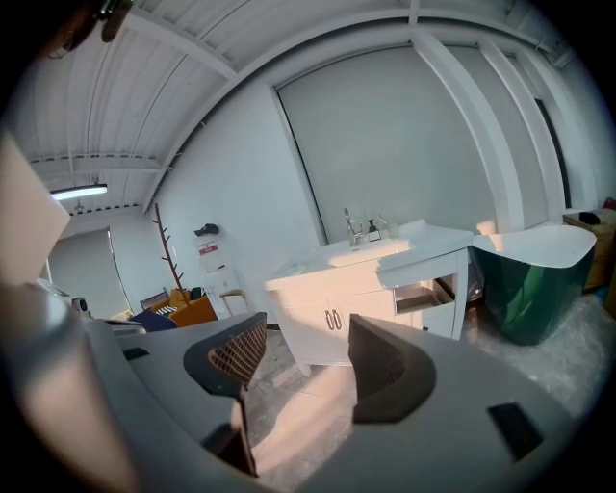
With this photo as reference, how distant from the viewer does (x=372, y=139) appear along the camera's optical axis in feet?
3.069

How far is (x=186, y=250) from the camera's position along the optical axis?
1891mm

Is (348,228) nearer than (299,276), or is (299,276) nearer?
(299,276)

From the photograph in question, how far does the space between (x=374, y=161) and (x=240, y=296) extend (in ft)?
4.926

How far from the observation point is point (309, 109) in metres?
1.042

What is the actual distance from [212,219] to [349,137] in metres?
1.636

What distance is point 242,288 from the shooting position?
151.8 centimetres

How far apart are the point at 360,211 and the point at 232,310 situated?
139.3 centimetres

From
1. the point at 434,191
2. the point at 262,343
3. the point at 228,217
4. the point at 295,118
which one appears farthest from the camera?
the point at 228,217

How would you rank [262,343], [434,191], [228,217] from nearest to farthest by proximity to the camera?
[262,343] → [434,191] → [228,217]

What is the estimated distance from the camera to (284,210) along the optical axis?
1.145m

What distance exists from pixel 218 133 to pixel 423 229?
2155 mm

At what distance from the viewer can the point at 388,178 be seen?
96.3cm

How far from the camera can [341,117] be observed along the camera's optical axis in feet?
3.203

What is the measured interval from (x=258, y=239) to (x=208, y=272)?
69.3 centimetres

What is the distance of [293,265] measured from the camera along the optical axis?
97.9 centimetres

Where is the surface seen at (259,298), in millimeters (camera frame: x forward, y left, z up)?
(1455, 524, -590)

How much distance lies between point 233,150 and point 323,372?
6.769ft

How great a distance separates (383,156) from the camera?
939 mm

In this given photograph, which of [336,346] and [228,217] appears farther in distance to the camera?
[228,217]

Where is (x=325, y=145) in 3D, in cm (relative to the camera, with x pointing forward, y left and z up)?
(107.3, -14.5, 81.7)

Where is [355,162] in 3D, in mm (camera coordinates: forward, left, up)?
(1022, -370, 640)

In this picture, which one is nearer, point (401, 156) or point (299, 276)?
point (299, 276)
